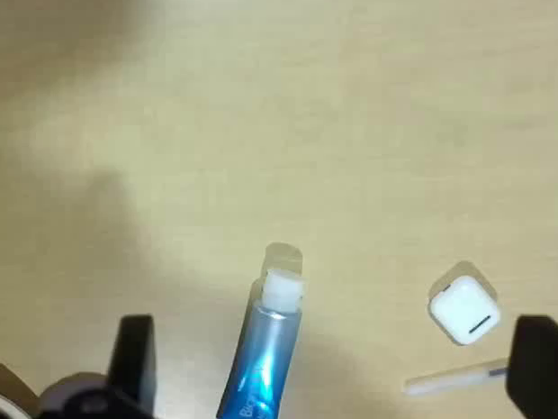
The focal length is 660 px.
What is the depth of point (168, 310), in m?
0.54
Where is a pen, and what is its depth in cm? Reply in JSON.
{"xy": [447, 381], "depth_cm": 57.1}
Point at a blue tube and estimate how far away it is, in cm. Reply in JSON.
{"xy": [263, 359], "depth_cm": 53.1}
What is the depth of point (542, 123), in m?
0.51
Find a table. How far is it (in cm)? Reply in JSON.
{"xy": [398, 132], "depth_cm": 50.1}
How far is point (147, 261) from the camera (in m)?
0.52
